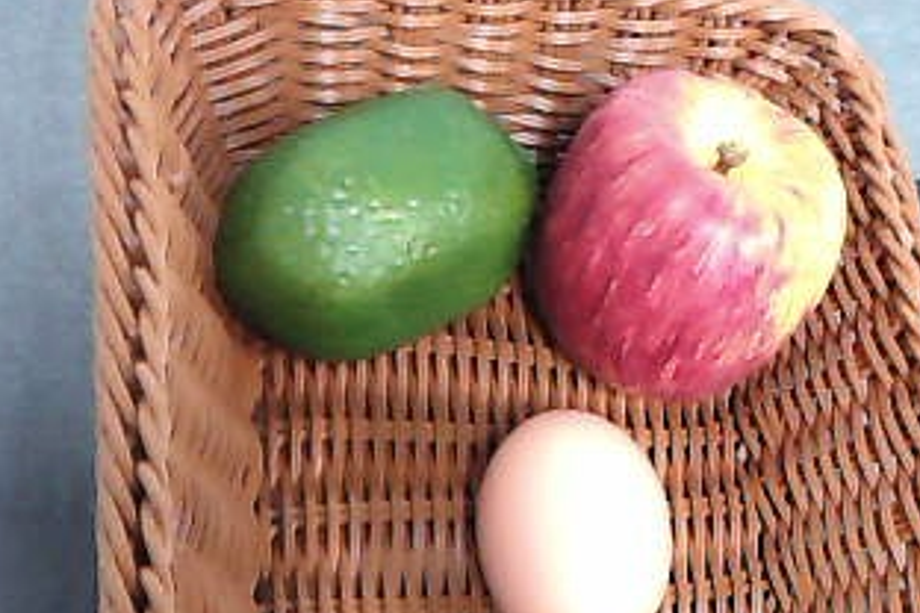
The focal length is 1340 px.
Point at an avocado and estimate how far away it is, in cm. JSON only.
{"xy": [378, 222], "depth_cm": 29.0}
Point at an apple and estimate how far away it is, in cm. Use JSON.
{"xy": [694, 234], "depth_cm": 29.5}
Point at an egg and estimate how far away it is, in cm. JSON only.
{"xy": [576, 508], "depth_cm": 29.2}
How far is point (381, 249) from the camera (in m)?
0.291
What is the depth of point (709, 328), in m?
0.308
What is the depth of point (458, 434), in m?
0.334
